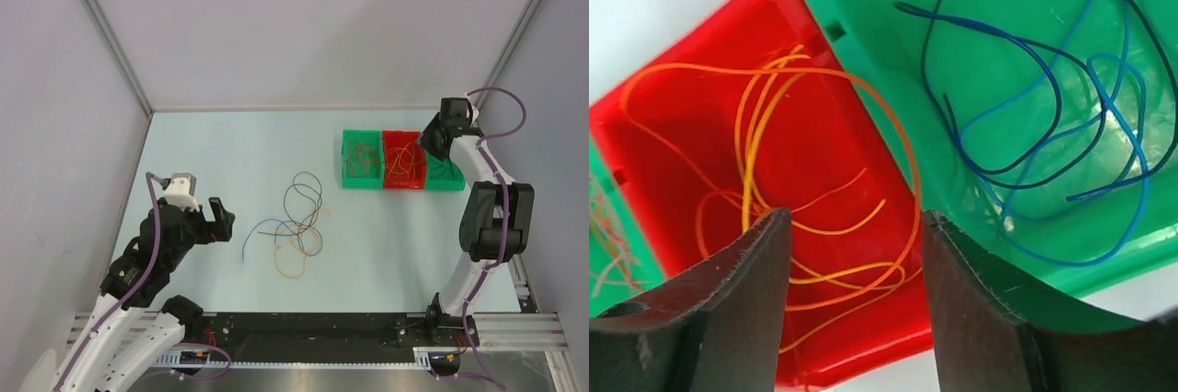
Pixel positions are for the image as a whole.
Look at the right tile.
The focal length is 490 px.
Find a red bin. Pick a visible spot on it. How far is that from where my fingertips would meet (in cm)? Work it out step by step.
Where the fingertips would meet: pixel (854, 218), depth ≈ 14.9 cm
Red bin: pixel (854, 341), depth ≈ 24.3 cm
Forward = object depth - fingertip depth = 24.3 - 14.9 = 9.4 cm
Right of the fingertips ≈ -0.1 cm
Down from the fingertips ≈ 7.2 cm
Straight-line distance = sqrt(forward^2 + right^2 + down^2) = sqrt(9.4^2 + (-0.1)^2 + 7.2^2) = 11.8 cm
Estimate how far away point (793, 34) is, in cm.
18.4
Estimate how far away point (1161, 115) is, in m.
0.214
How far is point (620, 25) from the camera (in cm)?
30.8
